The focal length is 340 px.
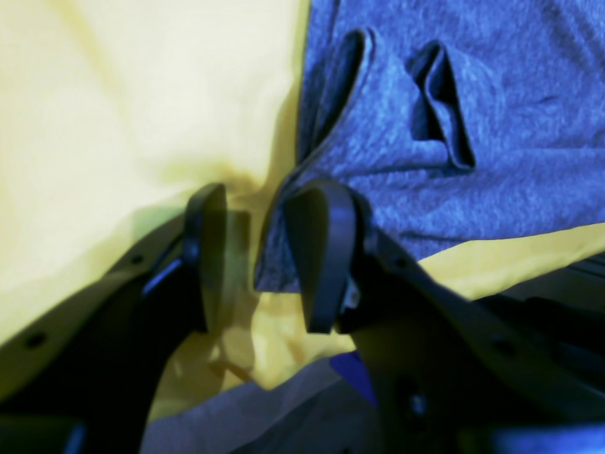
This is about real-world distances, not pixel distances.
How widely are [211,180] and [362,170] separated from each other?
0.057 m

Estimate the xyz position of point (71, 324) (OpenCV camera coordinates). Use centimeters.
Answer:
(-4.2, 1.8, 5.8)

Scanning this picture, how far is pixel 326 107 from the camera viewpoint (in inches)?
4.91

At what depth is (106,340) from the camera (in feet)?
0.206

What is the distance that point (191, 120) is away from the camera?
0.360 ft

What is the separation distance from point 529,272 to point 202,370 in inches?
9.38

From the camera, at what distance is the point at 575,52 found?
21.6cm

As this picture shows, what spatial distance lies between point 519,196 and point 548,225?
0.037 meters

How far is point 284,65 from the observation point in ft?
0.400

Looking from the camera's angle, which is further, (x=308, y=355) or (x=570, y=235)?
(x=570, y=235)

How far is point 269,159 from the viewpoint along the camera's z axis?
12.7cm

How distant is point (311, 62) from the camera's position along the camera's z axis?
0.123 meters

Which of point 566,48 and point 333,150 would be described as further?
point 566,48

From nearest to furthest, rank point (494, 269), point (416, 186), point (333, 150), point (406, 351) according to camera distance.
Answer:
point (406, 351) < point (333, 150) < point (416, 186) < point (494, 269)

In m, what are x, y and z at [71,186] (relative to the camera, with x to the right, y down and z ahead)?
(-0.068, -0.012, 0.096)

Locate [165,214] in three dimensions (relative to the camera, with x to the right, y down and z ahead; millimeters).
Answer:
(-46, -4, 112)

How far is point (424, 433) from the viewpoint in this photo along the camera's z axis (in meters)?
0.070

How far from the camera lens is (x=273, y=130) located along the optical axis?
126 mm

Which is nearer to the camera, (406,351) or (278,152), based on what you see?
(406,351)

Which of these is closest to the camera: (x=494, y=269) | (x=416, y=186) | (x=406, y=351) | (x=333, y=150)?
(x=406, y=351)

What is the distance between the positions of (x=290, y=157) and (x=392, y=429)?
0.093m

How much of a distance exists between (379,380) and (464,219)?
12.5cm

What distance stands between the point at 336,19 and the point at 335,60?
0.58 inches
